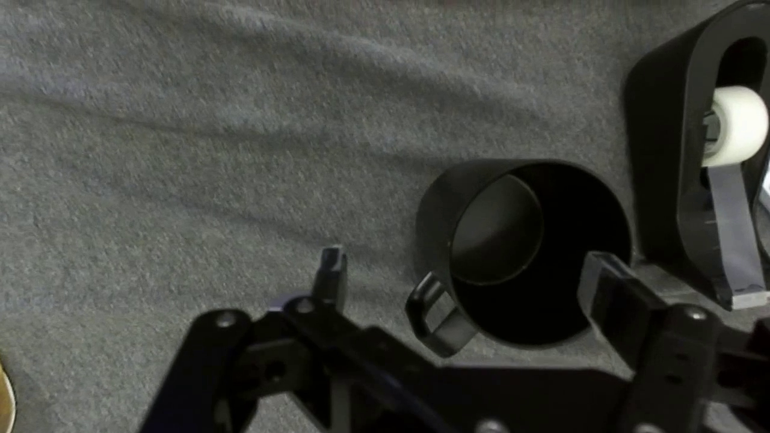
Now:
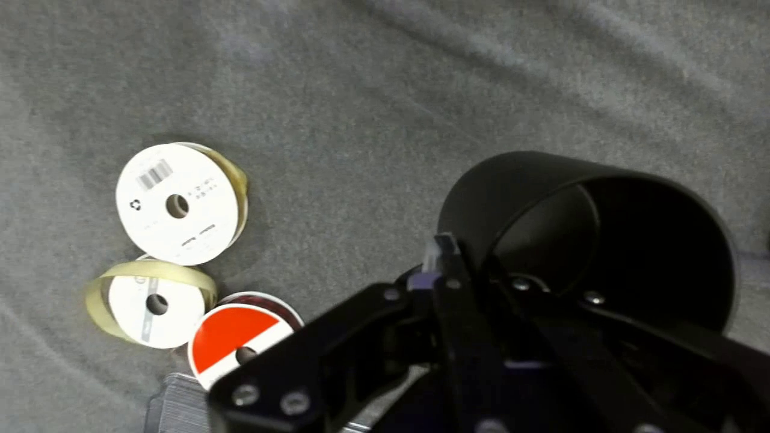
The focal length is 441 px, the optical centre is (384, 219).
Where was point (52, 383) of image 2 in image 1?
out of view
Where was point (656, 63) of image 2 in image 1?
[444, 85]
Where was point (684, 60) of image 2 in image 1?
[474, 74]
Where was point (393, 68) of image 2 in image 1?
[141, 170]
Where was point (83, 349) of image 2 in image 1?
out of view
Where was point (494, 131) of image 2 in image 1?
[289, 208]
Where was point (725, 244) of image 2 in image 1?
moved
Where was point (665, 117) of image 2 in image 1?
[476, 141]
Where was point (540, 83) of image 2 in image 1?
[322, 141]
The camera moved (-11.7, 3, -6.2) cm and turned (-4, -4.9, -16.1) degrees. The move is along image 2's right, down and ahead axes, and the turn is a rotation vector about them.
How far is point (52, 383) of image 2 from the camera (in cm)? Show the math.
In image 1: out of view, so can't triangulate
Depth ~ 42.9 cm
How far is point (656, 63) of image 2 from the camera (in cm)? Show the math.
In image 1: (444, 85)
Lens distortion: small
Without the rotation = (444, 85) rotated by (4, 4.9, 16.1) degrees = (525, 76)
Shift in x = 525 - 656 = -131 px
Pixels from centre = 525 - 384 = 141 px
Depth = (focal length * move right - pixels from centre * move ahead) / shift = (441 * (-11.7) - 141 * (-6.2)) / (-131) = (-5159.7 - (-874.2)) / (-131) = -4285.5 / (-131) = 32.7 cm
